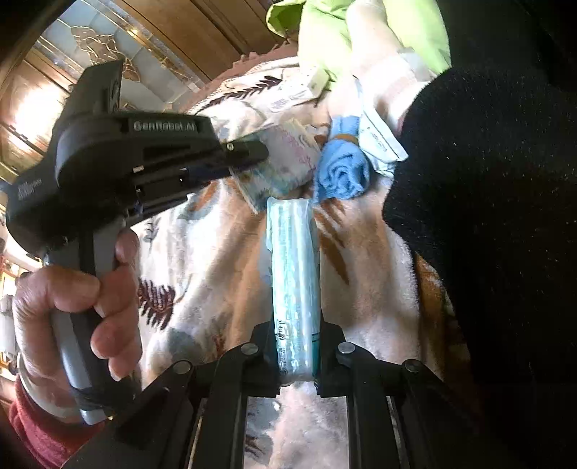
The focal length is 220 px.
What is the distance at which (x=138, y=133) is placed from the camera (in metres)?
0.075

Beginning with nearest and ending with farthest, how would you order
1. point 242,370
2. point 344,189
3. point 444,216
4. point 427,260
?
point 242,370, point 444,216, point 427,260, point 344,189

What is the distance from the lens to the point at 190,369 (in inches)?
2.50

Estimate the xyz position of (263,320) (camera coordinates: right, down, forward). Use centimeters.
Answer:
(-2.4, 5.6, 16.3)

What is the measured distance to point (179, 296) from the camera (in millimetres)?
220

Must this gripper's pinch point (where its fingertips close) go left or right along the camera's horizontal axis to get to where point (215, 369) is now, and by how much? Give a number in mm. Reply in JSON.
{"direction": "left", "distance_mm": 28}

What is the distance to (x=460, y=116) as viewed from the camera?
70 millimetres

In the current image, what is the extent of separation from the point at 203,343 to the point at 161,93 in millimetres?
1198

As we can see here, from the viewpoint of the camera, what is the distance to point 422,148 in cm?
9.5

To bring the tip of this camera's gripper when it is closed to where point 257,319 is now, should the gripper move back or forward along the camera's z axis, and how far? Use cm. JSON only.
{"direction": "forward", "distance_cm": 3.6}

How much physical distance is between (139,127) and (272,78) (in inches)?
12.64

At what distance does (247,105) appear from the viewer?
0.285 m

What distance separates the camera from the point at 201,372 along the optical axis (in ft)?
0.221

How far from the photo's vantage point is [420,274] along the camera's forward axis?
0.126 m

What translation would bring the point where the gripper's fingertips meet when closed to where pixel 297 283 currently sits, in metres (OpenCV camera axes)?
(0.000, -0.022, -0.038)

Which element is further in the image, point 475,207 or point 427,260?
point 427,260

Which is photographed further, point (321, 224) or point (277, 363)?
point (321, 224)

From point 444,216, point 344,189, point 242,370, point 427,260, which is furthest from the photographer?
point 344,189

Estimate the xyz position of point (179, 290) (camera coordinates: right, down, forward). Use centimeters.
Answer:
(-13.0, 4.8, 22.2)

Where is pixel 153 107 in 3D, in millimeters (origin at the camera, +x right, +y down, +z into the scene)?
(-759, -758, 837)

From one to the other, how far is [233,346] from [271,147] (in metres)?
0.164

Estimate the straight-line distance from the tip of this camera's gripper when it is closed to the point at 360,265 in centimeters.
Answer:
5.4

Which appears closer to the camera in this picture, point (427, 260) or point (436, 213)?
point (436, 213)

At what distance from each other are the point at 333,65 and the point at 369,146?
0.180 m

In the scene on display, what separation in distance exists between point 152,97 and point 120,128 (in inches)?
47.44

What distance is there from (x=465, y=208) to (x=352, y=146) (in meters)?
0.089

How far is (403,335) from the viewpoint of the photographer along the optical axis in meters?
0.117
